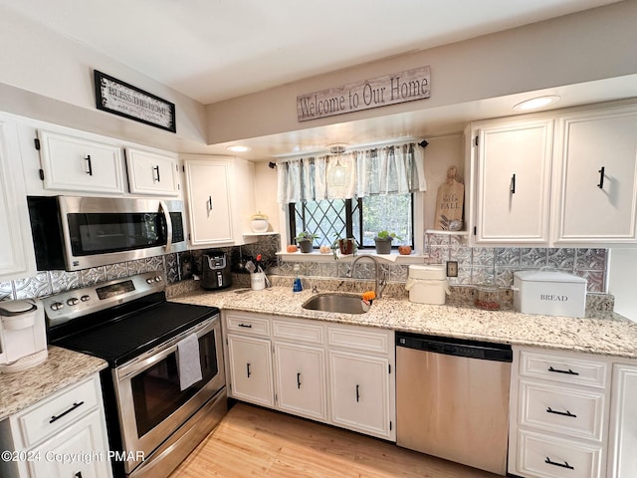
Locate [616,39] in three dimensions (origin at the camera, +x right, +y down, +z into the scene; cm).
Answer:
(131, -88, 116)

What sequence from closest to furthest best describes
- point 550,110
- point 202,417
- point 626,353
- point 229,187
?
point 626,353 < point 550,110 < point 202,417 < point 229,187

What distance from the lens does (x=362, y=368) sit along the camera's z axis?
1.76 meters

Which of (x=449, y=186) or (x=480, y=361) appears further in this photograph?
(x=449, y=186)

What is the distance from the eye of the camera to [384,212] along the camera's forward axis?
235 centimetres

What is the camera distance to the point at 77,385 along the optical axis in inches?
49.0

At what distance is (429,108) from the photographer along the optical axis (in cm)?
146

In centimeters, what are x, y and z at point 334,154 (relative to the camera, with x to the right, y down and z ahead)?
(15, -75, 235)

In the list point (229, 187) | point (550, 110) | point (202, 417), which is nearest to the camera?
point (550, 110)

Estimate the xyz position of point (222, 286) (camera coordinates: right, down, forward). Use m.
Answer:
(-0.94, 0.46, 2.58)

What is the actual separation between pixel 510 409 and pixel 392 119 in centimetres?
180

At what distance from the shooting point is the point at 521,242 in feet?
5.45

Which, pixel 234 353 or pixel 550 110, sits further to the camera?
pixel 234 353

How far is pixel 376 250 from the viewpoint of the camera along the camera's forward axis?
2.28 m

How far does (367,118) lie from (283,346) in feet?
5.51

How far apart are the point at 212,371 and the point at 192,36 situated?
7.12 ft

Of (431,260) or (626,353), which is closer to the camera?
(626,353)

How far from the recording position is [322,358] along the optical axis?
6.13 ft

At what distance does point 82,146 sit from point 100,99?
1.14 ft

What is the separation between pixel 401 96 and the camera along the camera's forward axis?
58.5 inches

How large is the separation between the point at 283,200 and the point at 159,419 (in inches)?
73.3

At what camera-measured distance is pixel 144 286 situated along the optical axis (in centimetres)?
210

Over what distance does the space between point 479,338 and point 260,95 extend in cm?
205
